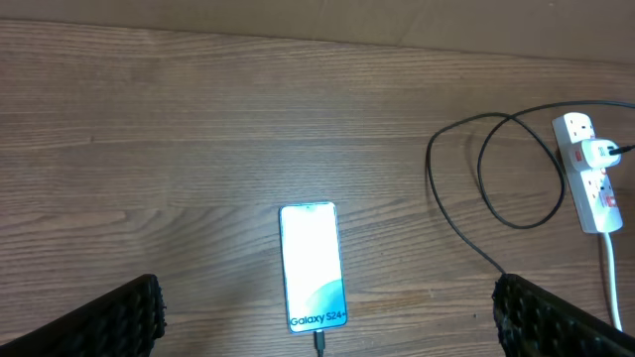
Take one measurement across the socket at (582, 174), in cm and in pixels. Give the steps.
True span ≈ 5.8 cm
Edges: (568, 179), (603, 168)
Span in pixels = √((603 - 568)² + (179 - 168)²) = 37 px
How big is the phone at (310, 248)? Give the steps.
True span ≈ 15.7 cm
Edges: (306, 203), (318, 328)
Span in pixels = √((318 - 306)² + (328 - 203)²) = 126 px
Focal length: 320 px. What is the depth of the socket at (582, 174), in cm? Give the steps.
Depth = focal length × true span / span in pixels = 320 × 5.8 / 37 = 50.2 cm
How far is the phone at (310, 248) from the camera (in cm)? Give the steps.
Depth = focal length × true span / span in pixels = 320 × 15.7 / 126 = 39.9 cm
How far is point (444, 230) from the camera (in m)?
0.477
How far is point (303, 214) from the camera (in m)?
0.425
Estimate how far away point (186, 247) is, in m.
0.392
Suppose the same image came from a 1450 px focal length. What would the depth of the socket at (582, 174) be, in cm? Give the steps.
Depth = focal length × true span / span in pixels = 1450 × 5.8 / 37 = 227.3 cm
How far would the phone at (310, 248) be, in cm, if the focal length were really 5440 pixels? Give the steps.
Depth = focal length × true span / span in pixels = 5440 × 15.7 / 126 = 677.8 cm
